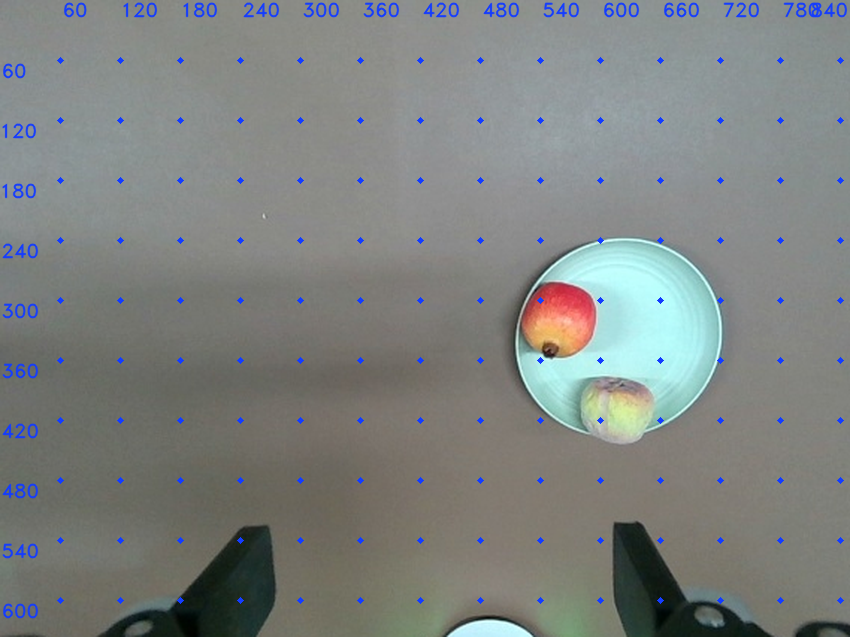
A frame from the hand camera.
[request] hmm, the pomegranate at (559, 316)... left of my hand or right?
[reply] right
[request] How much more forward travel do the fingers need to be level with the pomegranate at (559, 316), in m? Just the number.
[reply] 0.394
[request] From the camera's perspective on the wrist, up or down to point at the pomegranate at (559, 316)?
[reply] up
